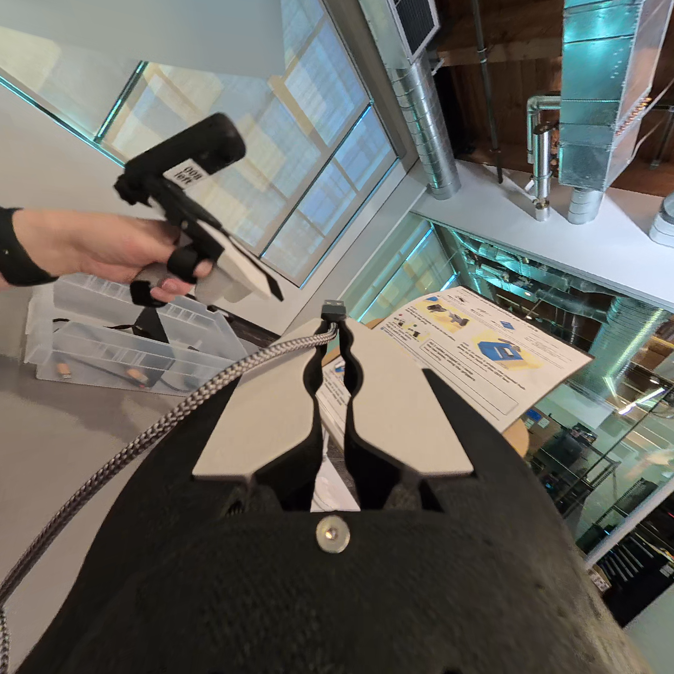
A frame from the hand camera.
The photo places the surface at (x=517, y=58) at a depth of 206 cm.
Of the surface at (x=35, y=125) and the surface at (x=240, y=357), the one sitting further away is the surface at (x=35, y=125).
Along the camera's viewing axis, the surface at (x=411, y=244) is 457 cm out.
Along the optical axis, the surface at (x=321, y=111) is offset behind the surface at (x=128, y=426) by 238 cm.
